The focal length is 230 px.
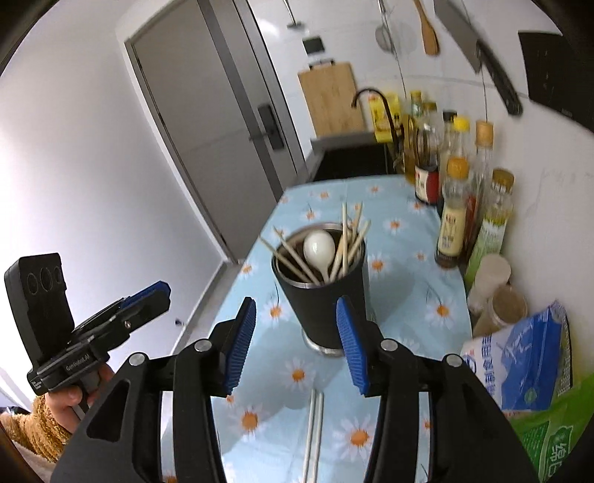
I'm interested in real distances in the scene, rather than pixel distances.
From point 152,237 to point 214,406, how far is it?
1.36 meters

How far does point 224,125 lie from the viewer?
118.5cm

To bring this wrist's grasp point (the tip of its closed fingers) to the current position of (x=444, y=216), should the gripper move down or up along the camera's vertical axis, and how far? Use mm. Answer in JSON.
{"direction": "up", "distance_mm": 85}

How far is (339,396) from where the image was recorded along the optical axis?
25.8 cm

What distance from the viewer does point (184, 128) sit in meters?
1.23

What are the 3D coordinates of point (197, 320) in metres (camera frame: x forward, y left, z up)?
(1.623, 0.772, -0.584)

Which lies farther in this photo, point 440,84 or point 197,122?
point 197,122

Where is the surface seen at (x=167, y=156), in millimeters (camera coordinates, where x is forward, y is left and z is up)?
(1382, 927, 658)

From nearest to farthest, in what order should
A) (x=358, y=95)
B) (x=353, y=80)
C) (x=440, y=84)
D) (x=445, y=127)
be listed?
(x=445, y=127) < (x=440, y=84) < (x=358, y=95) < (x=353, y=80)

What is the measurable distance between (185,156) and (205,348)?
1.65 metres

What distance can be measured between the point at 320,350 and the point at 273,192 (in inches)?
48.89

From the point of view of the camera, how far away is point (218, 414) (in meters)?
0.27

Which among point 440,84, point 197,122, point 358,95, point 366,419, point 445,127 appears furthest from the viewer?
point 197,122

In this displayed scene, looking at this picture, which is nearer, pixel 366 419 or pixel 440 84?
pixel 366 419

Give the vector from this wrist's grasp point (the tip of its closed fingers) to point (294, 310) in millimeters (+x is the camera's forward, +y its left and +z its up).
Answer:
(140, 1, -41)

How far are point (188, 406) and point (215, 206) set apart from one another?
172.1 cm

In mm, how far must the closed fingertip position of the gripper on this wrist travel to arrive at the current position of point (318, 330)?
164

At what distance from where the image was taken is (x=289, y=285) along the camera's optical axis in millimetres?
228

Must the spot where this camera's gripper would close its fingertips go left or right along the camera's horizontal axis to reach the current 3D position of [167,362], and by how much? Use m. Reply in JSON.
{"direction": "left", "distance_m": 0.051}

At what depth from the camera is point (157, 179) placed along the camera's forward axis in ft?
4.38

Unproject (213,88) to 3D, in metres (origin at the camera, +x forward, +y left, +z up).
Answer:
(1.022, 0.468, 0.910)

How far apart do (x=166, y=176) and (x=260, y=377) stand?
157.7 cm

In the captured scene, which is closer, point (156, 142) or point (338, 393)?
point (338, 393)

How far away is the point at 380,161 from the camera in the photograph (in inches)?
39.55

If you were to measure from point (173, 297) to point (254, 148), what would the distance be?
3.820 feet

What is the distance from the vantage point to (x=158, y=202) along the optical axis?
1.36 meters

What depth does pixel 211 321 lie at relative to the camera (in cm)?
159.3
